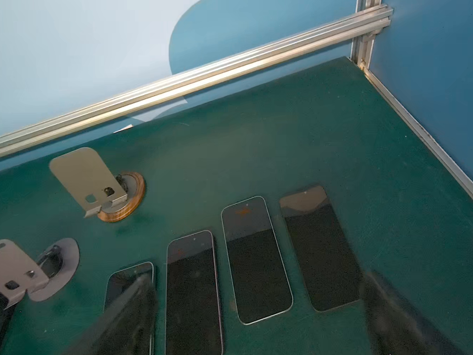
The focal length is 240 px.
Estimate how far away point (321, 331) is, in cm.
26.8
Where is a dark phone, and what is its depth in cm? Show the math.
Location: (328, 264)
Endpoints: (297, 256), (346, 239)
Span in the image = √((346 − 297)² + (256 − 239)²) = 52 px
Physical span ≈ 6.8 cm
Distance = focal length × physical span ÷ span in the image = 240 × 6.8 ÷ 52 = 31.4 cm
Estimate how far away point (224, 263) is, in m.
0.33
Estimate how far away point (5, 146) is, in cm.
47.4
